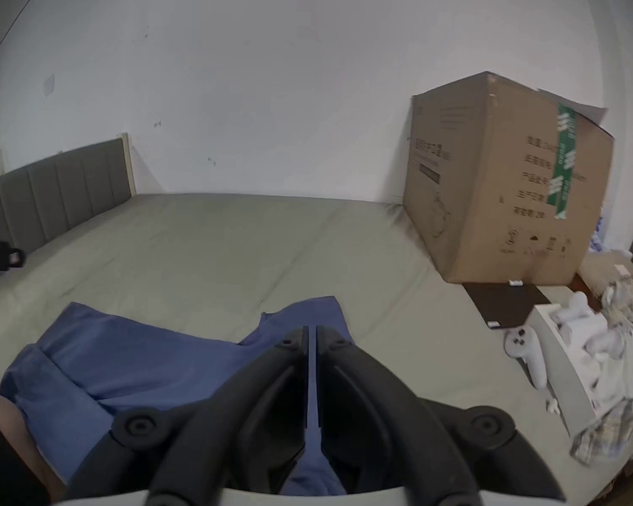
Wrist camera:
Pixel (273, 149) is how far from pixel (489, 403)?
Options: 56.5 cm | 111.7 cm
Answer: 111.7 cm
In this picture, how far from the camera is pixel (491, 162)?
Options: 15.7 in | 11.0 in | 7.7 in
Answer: 15.7 in
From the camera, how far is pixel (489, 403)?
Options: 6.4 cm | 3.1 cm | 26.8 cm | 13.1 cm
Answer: 26.8 cm
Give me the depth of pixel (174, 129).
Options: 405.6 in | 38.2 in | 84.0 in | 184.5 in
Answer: 38.2 in
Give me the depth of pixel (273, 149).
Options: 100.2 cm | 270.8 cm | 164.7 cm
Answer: 100.2 cm
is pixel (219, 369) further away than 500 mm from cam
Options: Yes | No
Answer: No
